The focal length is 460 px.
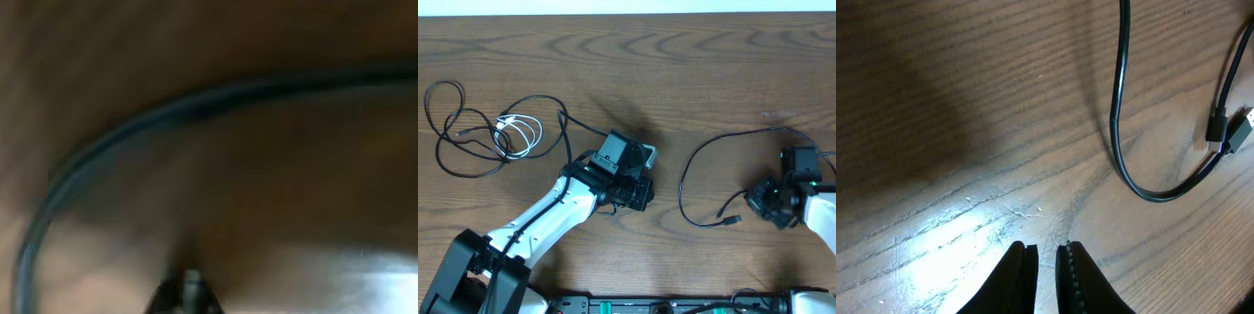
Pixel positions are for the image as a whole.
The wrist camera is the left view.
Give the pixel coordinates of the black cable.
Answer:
[33, 237]

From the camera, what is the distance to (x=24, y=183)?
91 millimetres

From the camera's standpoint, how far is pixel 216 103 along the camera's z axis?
0.241 ft

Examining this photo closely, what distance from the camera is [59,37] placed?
2.94 inches

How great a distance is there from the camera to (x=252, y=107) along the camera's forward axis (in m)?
0.072

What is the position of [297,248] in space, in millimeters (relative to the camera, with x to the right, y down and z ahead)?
(15, 16, 82)

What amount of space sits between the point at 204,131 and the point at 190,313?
1.34 inches

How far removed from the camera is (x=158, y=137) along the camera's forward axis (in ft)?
0.257

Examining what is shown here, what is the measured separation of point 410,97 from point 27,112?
0.211 ft

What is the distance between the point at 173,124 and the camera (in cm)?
7.7

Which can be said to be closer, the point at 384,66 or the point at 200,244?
the point at 384,66

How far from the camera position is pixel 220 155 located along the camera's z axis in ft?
0.252

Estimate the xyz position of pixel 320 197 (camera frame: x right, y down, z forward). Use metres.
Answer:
(0.018, 0.007, 0.076)

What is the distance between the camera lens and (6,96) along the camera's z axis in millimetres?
83

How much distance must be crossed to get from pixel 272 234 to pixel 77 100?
4.2cm

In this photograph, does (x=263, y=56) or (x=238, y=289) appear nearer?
(x=263, y=56)
